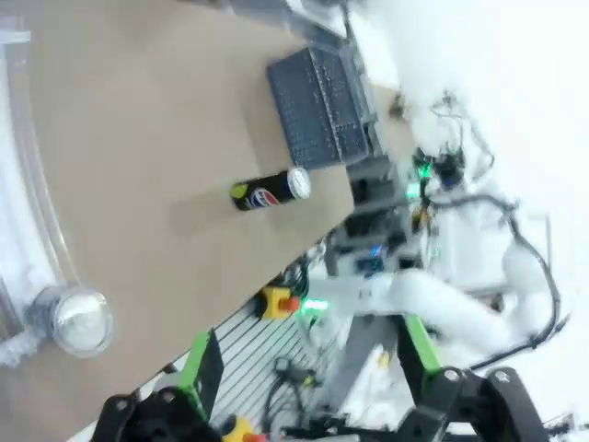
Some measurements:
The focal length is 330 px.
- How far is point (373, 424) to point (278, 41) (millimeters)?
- about 1282 mm
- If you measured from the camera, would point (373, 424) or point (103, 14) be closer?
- point (103, 14)
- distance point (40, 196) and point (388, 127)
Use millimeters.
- about 2363 mm
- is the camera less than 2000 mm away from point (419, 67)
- no
